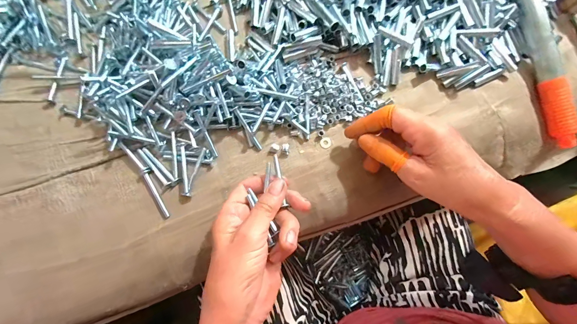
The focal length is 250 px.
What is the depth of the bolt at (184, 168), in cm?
28.0
